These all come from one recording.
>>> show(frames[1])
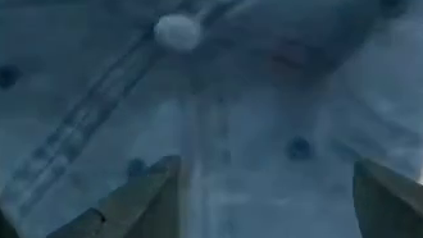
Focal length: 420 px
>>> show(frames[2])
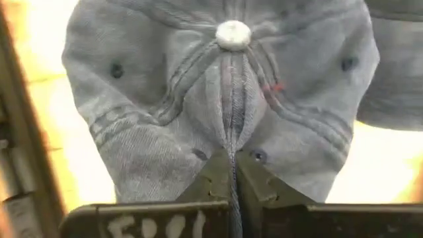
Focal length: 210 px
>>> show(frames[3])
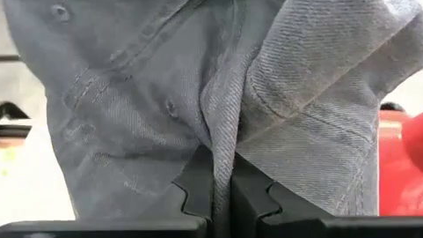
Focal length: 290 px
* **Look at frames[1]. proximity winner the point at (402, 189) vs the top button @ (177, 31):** the point at (402, 189)
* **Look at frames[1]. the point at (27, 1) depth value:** 14.2 cm
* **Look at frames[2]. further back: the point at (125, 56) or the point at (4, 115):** the point at (4, 115)
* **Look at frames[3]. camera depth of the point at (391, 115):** 25.8 cm
